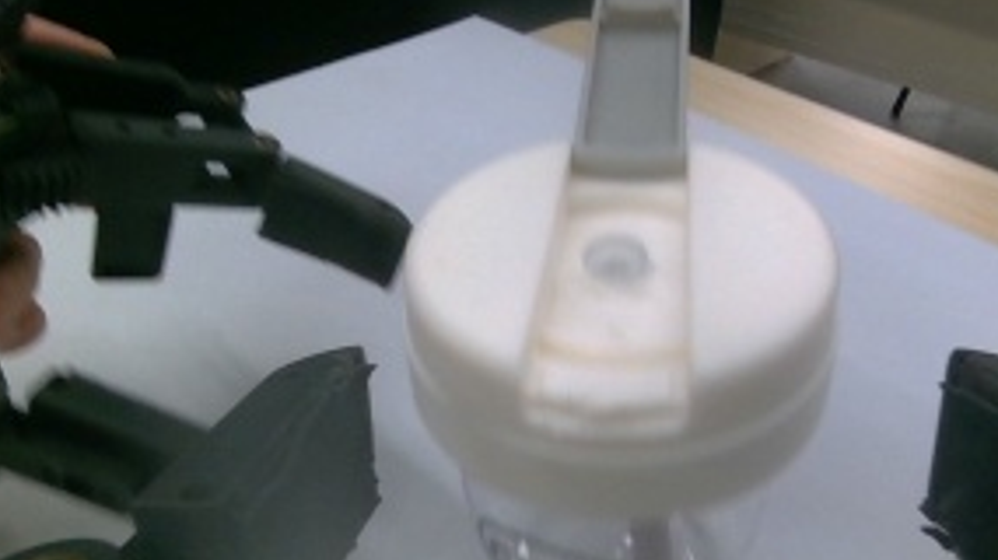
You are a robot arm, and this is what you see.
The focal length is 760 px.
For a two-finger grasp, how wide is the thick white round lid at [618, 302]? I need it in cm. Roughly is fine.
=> Roughly 7 cm
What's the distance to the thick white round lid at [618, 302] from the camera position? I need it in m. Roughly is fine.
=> Roughly 0.12 m
